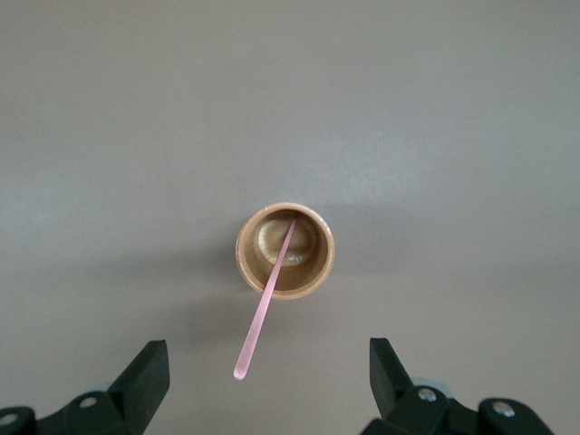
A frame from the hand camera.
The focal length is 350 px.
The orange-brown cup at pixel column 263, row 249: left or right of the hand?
left
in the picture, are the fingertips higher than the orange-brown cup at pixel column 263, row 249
no
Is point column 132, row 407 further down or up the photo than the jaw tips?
down
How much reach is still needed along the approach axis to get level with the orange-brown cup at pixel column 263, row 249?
about 0.235 metres
